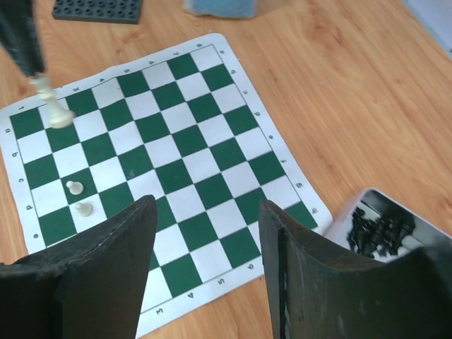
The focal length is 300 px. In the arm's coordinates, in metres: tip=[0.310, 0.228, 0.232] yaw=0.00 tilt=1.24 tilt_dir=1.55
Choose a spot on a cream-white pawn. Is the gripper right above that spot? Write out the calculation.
Cream-white pawn: at (62, 116)
Going straight down, the gripper lands at: (203, 249)
Offset right in the picture ≈ -0.113 m
Offset up in the picture ≈ 0.086 m
Picture right, in the arm's axes = (cos(yaw), sin(yaw)) = (cos(0.00), sin(0.00)) = (1.000, 0.000)
Picture up, in the arm's axes = (-sin(yaw), cos(yaw)) = (0.000, 1.000)
Move = offset right × picture right + offset up × picture up = -0.113 × (1.000, 0.000) + 0.086 × (0.000, 1.000) = (-0.113, 0.086) m
New position = tip + move = (0.310, 0.228) + (-0.113, 0.086) = (0.197, 0.314) m
Length of the move = √((-0.113)² + 0.086²) = 0.142 m
Lined up (within 0.02 m)? 0.142 ≥ 0.02, so no
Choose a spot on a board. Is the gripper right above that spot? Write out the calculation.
Board: at (172, 137)
Going straight down, the gripper lands at: (203, 249)
Offset right in the picture ≈ -0.043 m
Offset up in the picture ≈ 0.142 m
Picture right, in the arm's axes = (cos(yaw), sin(yaw)) = (cos(0.00), sin(0.00)) = (1.000, 0.000)
Picture up, in the arm's axes = (-sin(yaw), cos(yaw)) = (0.000, 1.000)
Move = offset right × picture right + offset up × picture up = -0.043 × (1.000, 0.000) + 0.142 × (0.000, 1.000) = (-0.043, 0.142) m
New position = tip + move = (0.310, 0.228) + (-0.043, 0.142) = (0.267, 0.370) m
Length of the move = √((-0.043)² + 0.142²) = 0.148 m
Lined up (within 0.02 m)? 0.148 ≥ 0.02, so no
